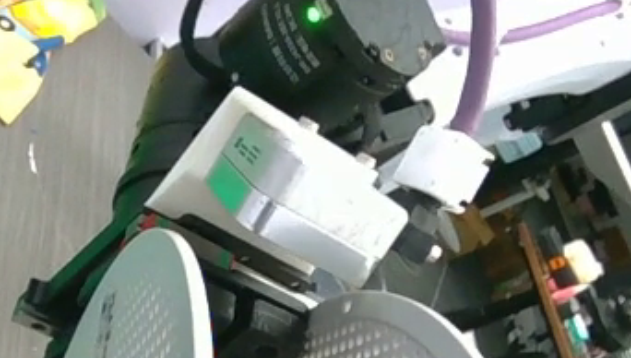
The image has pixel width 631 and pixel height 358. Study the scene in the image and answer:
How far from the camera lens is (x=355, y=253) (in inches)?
7.99

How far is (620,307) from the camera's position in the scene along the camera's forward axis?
4.25m

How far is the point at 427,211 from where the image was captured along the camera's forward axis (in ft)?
0.71

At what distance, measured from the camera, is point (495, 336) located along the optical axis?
14.544 feet

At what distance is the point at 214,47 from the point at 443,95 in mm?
121

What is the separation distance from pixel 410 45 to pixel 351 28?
0.03 meters

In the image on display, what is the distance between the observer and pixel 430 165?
0.21 metres

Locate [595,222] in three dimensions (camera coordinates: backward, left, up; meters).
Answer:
(-5.485, -1.787, -0.305)

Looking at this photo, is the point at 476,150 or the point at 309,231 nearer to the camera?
the point at 309,231

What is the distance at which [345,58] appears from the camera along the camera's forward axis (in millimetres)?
269

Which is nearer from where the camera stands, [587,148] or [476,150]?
[476,150]

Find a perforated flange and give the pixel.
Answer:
[154,331]

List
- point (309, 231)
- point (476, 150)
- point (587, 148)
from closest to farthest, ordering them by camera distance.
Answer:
point (309, 231) → point (476, 150) → point (587, 148)

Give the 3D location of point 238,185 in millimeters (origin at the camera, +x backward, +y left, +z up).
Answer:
(-201, 20, -2)

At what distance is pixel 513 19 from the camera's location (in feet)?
1.40

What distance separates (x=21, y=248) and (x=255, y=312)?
376 millimetres

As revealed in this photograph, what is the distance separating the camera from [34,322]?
278 mm

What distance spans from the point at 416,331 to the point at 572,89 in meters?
0.33
